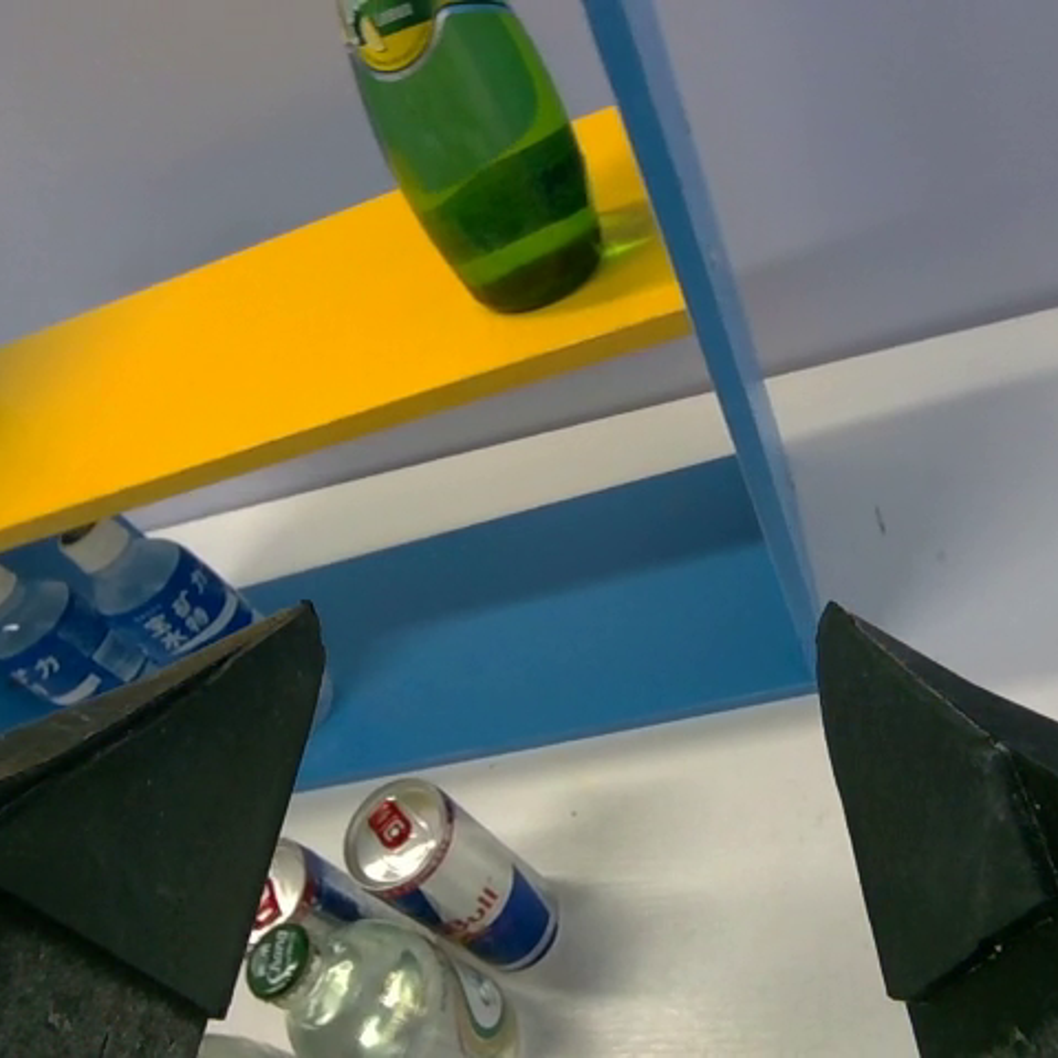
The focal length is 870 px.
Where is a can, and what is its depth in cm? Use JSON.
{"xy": [417, 849], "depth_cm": 37.3}
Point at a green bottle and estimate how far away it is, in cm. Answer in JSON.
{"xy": [461, 104], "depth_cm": 28.8}
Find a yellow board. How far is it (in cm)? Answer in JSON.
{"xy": [261, 358], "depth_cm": 40.9}
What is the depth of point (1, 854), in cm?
7.2
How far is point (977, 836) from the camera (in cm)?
8.6
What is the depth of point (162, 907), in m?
0.097
